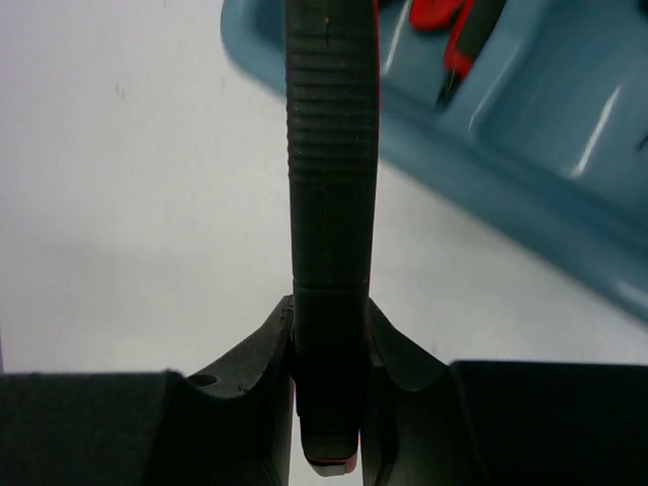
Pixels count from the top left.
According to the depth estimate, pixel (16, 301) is 55.3 cm from the camera.
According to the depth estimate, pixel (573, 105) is 21.4 cm from the camera.
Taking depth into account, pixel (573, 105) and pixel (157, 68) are 35.1 cm apart.
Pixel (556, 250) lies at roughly 16.1 cm from the camera.
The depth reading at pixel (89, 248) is 45.6 cm.
